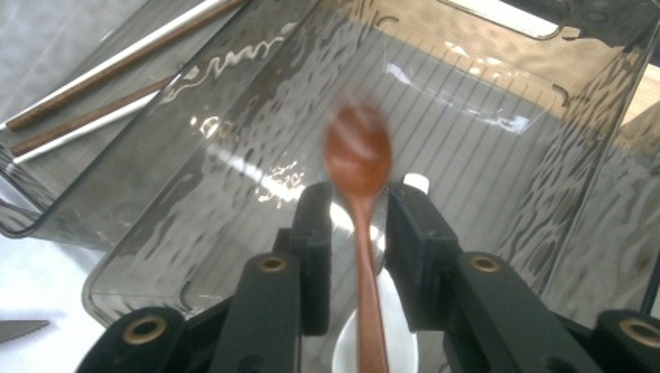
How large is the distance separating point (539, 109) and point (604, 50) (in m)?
0.048

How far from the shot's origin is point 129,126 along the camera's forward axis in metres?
0.161

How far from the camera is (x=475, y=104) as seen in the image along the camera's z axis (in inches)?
9.20

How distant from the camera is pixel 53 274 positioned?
0.216 metres

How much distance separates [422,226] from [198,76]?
5.74 inches

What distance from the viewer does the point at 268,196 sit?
0.221 m

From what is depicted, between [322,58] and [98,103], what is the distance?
17.2 centimetres

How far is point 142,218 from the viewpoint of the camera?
0.481 feet

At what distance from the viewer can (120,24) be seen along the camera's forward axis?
279 mm

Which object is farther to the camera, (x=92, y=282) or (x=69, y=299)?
(x=69, y=299)

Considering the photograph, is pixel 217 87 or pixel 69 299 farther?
pixel 69 299

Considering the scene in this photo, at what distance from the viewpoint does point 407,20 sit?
253mm

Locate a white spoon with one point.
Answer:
[389,342]

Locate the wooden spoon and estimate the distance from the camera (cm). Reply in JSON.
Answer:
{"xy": [358, 167], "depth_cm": 20.9}

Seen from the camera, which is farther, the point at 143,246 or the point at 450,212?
the point at 450,212

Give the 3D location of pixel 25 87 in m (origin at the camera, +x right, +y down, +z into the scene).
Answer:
(-0.224, -0.073, 0.248)

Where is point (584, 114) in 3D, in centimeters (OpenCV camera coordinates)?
(14.3, -4.1, 18.8)

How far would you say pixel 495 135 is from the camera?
0.740 feet

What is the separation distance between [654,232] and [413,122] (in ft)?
0.448
